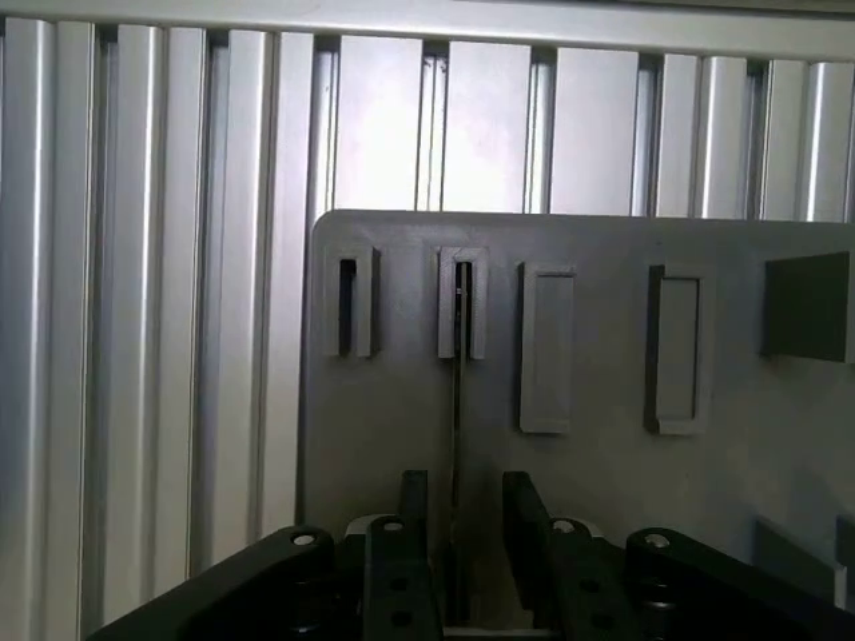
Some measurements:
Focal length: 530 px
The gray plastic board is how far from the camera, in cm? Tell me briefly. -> The gray plastic board has a depth from the camera of 18.6 centimeters.
